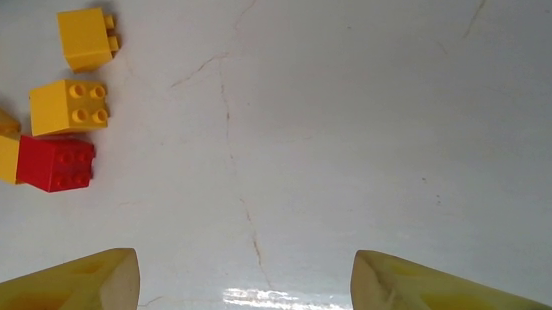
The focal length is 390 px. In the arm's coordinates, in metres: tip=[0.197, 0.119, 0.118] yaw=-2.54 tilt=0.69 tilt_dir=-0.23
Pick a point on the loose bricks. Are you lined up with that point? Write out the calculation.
Loose bricks: at (69, 106)
Where the gripper would land, going straight down: (354, 203)
Gap right in the picture ≈ -0.170 m
Gap up in the picture ≈ 0.050 m
Picture right, in the arm's axes = (cos(yaw), sin(yaw)) = (cos(-2.54), sin(-2.54)) = (-0.824, -0.566)
Picture up, in the arm's axes = (-sin(yaw), cos(yaw)) = (0.566, -0.824)
Move = gap right × picture right + gap up × picture up = -0.170 × (-0.824, -0.566) + 0.050 × (0.566, -0.824) = (0.168, 0.055) m
New position = tip + move = (0.197, 0.119) + (0.168, 0.055) = (0.365, 0.174) m
Distance to move = √(0.168² + 0.055²) = 0.177 m
Lined up (within 0.02 m)? 0.177 ≥ 0.02, so no
